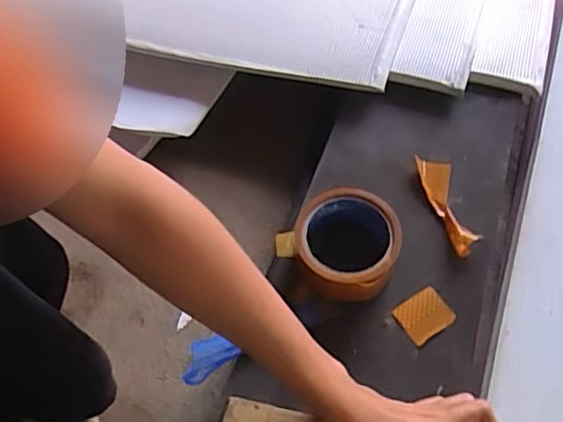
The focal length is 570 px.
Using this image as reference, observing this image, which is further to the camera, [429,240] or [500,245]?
[500,245]

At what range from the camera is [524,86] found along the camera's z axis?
62.3 cm

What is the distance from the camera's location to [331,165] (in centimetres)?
60.8

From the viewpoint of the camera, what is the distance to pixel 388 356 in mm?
496

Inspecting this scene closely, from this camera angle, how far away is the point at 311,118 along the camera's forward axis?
2.121ft

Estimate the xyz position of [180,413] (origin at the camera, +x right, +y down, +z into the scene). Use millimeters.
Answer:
(-95, 191, 539)

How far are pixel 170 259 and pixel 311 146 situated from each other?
0.321 metres

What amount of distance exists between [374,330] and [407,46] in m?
0.335

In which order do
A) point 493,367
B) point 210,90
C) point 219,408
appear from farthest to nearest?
point 210,90 → point 219,408 → point 493,367

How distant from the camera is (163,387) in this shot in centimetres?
55.1

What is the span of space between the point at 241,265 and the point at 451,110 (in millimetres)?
348

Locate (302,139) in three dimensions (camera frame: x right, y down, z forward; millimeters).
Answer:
(24, -82, 655)

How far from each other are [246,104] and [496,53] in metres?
0.292

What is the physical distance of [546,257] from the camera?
0.548 m

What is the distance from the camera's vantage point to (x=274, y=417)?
1.456 feet

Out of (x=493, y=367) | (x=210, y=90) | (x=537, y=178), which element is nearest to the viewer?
(x=493, y=367)

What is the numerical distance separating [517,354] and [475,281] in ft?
0.237

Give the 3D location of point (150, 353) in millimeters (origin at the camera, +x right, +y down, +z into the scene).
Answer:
(-130, 142, 569)

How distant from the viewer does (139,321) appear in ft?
1.928

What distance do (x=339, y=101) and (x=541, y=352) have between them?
0.325 metres

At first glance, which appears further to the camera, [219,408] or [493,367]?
[219,408]

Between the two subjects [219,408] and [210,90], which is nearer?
[219,408]

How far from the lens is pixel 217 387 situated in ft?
1.801
